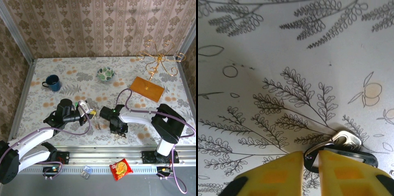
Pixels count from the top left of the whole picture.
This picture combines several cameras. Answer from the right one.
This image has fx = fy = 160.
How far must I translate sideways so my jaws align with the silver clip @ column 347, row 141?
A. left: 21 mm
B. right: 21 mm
B
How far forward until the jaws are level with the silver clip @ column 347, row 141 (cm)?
0.5 cm.
